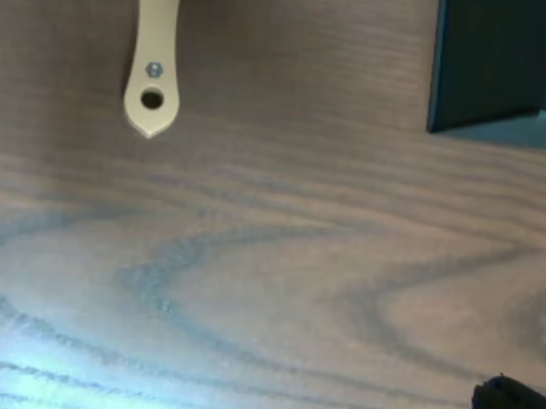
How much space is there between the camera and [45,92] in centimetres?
24.9

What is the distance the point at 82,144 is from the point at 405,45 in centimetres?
17.2

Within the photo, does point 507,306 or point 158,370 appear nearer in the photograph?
point 158,370

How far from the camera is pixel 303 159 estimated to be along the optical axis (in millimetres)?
284

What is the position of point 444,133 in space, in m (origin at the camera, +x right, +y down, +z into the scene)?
(0.085, -0.036, 0.295)

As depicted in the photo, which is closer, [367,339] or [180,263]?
[180,263]

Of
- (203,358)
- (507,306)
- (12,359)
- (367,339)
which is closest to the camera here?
(12,359)

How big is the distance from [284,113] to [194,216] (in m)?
0.07

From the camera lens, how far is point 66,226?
252 mm

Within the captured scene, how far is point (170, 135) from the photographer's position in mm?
266

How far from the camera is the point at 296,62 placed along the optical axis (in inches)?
11.16

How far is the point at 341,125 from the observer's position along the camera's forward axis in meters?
0.29

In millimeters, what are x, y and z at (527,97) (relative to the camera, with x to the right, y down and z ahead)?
(101, -43, 238)

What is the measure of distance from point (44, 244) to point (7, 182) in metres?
0.03

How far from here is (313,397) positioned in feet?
0.94

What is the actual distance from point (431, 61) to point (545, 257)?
123 millimetres

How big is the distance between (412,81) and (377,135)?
1.34 inches

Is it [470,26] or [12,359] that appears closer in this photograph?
[12,359]

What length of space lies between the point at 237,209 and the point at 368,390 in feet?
0.38

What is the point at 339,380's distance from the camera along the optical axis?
0.29 metres

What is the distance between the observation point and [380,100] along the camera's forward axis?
0.971ft

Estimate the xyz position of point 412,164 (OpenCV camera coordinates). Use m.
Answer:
(0.070, -0.021, 0.301)

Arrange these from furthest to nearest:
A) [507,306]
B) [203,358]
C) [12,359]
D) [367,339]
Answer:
[507,306] > [367,339] > [203,358] > [12,359]
